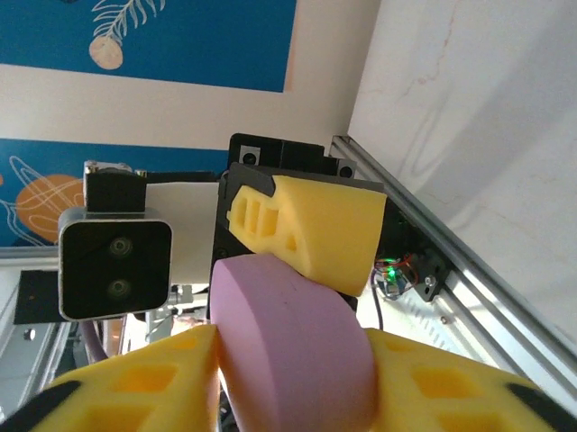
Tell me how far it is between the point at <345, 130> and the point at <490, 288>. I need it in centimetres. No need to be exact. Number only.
47
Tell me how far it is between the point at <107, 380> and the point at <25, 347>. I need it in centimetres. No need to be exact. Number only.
593
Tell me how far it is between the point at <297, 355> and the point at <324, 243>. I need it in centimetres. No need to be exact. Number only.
3
